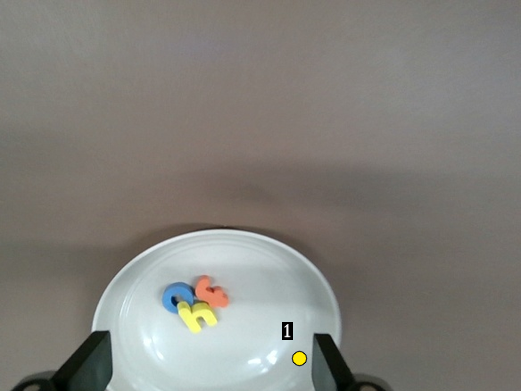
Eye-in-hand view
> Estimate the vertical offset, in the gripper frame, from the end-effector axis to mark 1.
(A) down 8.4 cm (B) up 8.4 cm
A
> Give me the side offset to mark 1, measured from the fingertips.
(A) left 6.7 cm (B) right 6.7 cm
B
